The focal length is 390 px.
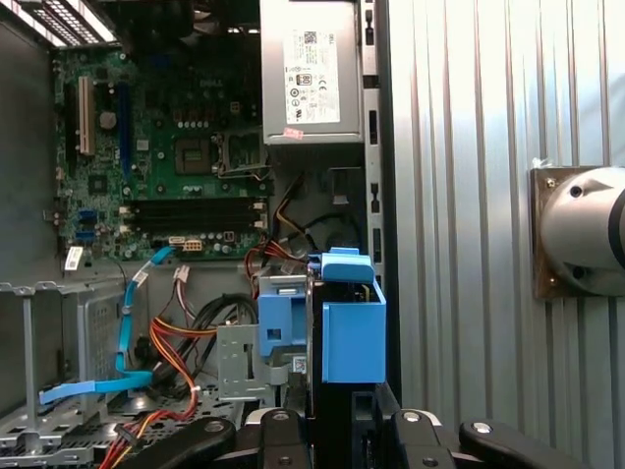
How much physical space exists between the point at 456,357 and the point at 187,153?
1.320 ft

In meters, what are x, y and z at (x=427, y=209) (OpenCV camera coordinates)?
(0.141, -0.030, 0.474)

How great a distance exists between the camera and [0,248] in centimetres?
36.0

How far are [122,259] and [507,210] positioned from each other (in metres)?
0.464

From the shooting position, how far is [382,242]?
301 mm

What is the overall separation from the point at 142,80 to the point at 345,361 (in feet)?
1.455

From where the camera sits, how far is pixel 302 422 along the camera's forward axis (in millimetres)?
111

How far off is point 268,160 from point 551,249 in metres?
0.344

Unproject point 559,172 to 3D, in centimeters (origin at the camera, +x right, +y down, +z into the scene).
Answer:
(29.9, -7.5, 46.6)

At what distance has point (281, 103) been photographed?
31.0cm

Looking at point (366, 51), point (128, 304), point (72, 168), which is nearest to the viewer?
point (366, 51)

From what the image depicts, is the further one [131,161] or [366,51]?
[131,161]

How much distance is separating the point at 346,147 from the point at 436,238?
0.689 ft

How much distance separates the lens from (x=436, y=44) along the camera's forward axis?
0.479 m

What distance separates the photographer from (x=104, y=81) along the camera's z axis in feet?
1.455

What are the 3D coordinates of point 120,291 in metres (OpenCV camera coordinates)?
(-0.194, 0.058, 0.389)

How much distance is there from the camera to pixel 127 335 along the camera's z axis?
1.255 ft

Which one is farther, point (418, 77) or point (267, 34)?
point (418, 77)

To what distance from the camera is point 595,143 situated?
48.4 cm

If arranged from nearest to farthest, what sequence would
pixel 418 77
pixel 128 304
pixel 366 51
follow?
pixel 366 51 → pixel 128 304 → pixel 418 77

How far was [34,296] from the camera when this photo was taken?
0.308 m

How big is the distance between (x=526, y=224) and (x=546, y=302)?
0.100m

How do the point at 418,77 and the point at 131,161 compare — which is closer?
the point at 131,161
